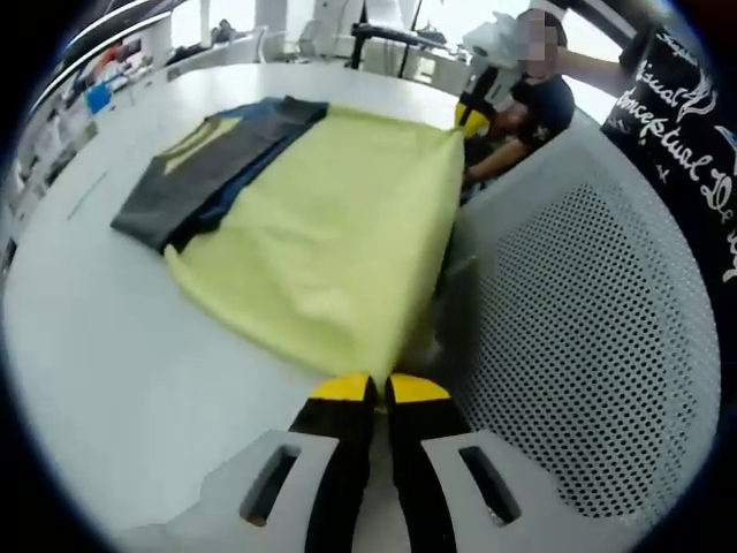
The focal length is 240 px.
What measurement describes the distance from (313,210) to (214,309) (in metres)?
0.115

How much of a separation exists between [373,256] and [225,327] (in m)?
0.117

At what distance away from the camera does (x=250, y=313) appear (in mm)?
146

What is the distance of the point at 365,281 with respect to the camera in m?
0.159

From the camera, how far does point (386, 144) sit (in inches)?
10.92

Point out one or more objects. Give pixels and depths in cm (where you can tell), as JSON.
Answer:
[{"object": "white table", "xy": [104, 346]}, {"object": "yellow garment", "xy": [334, 242], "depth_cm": 18.3}]

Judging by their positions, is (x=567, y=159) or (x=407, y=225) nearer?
(x=567, y=159)

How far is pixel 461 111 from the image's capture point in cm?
27.6

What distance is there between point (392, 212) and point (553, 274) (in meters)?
0.134

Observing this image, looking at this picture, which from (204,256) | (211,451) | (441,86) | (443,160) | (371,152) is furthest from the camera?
(441,86)

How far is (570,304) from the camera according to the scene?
0.324 ft

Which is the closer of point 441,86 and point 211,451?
point 211,451

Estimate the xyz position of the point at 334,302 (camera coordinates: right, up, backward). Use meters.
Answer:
(-0.026, -0.019, -0.149)

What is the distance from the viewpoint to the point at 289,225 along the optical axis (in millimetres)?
189

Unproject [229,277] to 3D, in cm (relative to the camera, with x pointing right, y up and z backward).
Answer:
(-10.9, -0.4, -15.8)

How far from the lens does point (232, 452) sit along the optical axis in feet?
0.329

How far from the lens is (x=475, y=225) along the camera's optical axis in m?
0.197

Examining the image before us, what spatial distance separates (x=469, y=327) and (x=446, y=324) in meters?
0.022
